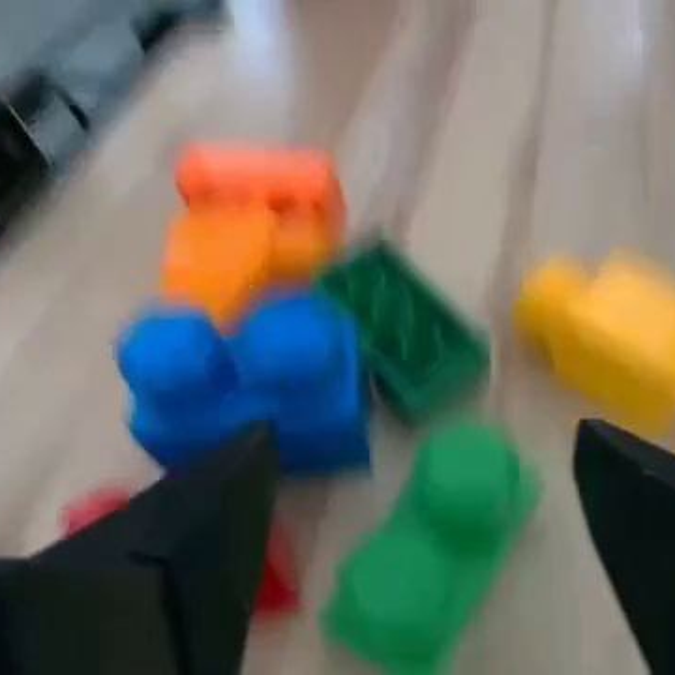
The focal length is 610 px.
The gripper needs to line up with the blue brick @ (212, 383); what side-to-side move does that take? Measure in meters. Roughly 0.051 m to the left.
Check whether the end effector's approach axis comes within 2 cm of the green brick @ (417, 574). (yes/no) no
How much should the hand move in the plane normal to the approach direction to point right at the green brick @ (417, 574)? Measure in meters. It's 0.001 m to the left and 0.041 m down.
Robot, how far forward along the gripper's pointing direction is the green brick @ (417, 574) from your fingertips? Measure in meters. 0.014 m more.
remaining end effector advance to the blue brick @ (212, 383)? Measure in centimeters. That'd be 4.3 cm.
